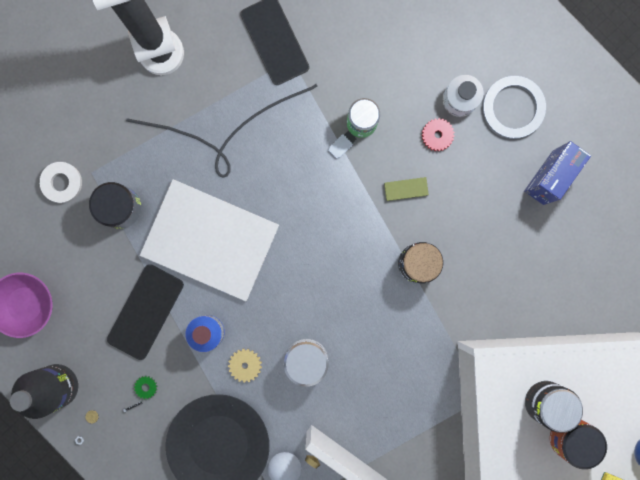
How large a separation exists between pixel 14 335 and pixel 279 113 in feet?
1.938

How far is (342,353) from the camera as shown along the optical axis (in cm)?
245.5

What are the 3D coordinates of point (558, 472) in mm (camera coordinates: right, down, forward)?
(367, 358, 2191)

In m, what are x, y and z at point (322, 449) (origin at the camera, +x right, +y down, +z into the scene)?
(0.004, 0.325, 2.210)

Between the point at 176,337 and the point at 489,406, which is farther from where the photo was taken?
the point at 176,337

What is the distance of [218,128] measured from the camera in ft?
8.088

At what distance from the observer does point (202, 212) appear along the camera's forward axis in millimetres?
2440

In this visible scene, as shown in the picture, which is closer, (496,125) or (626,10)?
(496,125)

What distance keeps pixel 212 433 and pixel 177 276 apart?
277mm

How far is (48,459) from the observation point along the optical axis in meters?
3.274

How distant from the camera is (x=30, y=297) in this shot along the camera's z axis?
8.052 ft

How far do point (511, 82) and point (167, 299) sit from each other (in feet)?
2.294

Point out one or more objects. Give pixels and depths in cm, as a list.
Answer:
- gear (151, 387): 244.7 cm

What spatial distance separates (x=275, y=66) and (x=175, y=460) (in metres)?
0.698

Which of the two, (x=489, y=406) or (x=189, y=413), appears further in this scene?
(x=189, y=413)

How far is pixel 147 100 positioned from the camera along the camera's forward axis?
2.467 metres

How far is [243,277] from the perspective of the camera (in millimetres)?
2437

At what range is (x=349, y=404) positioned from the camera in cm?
245.3
